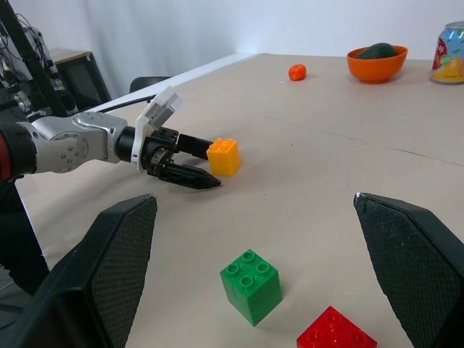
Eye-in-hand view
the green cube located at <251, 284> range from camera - 7.4 in
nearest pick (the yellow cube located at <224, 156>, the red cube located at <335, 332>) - the red cube
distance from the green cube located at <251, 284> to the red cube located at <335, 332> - 2.2 in
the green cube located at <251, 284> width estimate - 1.8 in
